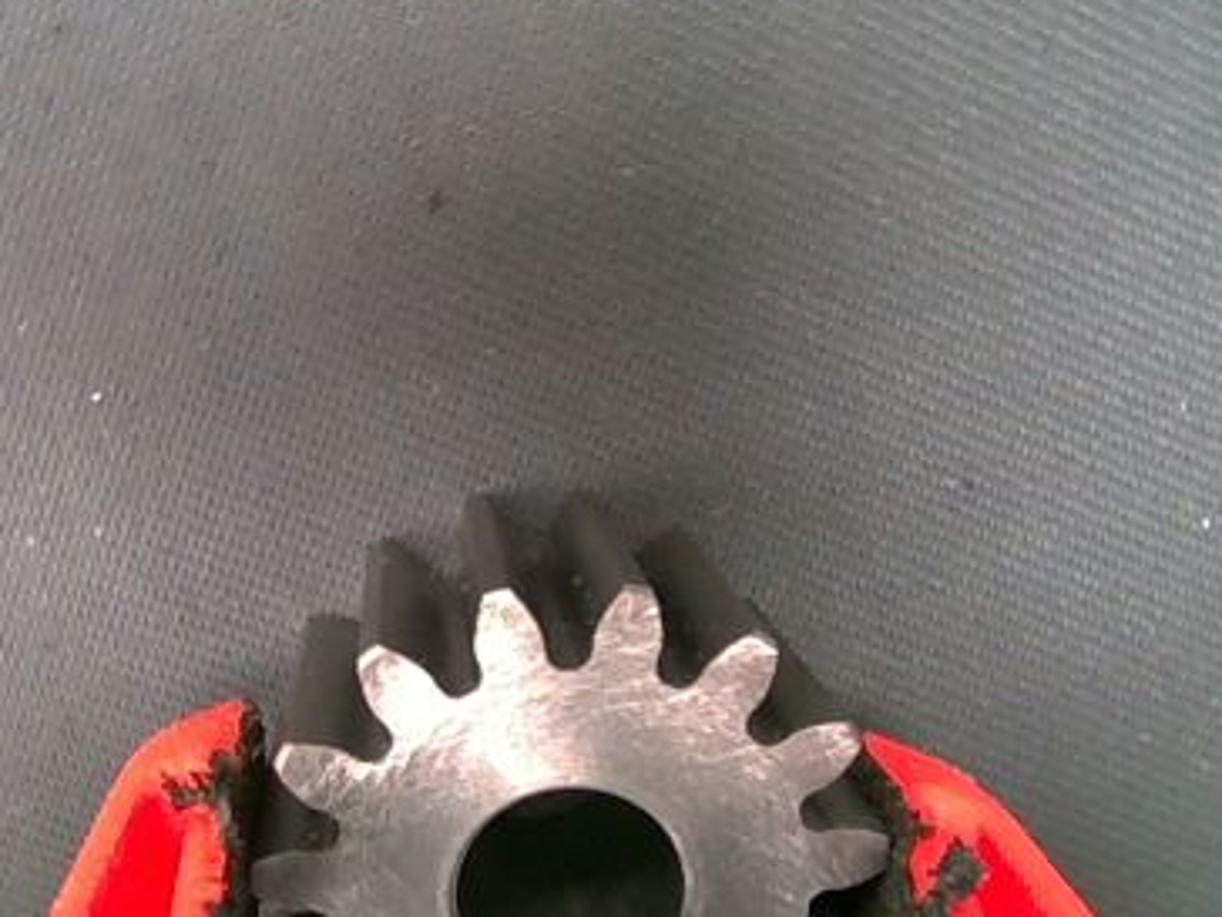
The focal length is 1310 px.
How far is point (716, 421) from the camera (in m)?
0.10
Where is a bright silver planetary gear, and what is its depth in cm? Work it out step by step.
Pixel: (572, 871)
Edge pixels: (288, 786), (850, 886)
Size in the image = sqrt((850 - 288)^2 + (886 - 786)^2) = 571 px
Physical size ≈ 3.6 cm
Distance = focal length * physical size / size in the image = 1310 * 3.6 / 571 = 8.3 cm
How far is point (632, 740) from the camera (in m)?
0.08
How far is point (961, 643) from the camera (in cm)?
10.6
